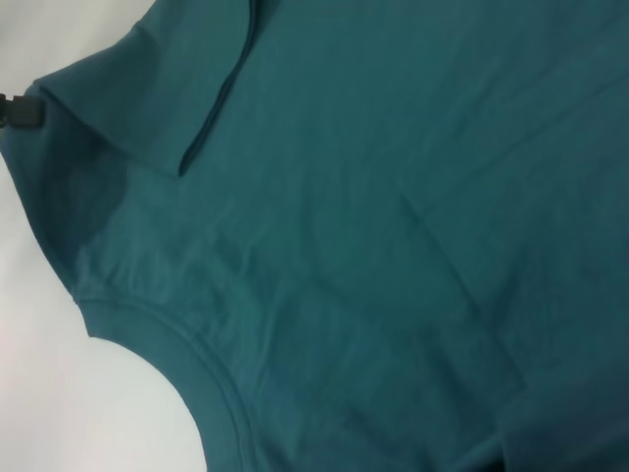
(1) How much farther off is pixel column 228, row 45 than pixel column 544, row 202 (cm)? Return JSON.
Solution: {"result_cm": 15.7}
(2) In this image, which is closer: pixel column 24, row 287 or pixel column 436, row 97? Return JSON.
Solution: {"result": "pixel column 436, row 97"}
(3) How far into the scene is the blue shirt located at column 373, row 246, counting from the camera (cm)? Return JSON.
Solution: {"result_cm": 26.3}
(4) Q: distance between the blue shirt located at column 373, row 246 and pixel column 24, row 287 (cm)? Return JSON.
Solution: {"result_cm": 28.4}
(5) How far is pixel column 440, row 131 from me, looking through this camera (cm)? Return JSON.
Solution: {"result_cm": 26.7}
